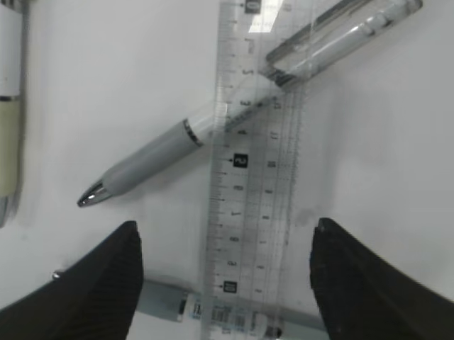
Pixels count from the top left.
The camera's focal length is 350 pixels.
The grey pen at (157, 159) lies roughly 35 mm from the fingertips.
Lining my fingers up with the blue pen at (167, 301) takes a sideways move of 23 mm left.
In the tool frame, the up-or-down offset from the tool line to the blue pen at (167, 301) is 39 mm down.
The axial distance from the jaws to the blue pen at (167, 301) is 5 mm.
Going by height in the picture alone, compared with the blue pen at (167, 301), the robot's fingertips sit higher.
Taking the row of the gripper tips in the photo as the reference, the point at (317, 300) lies below it.
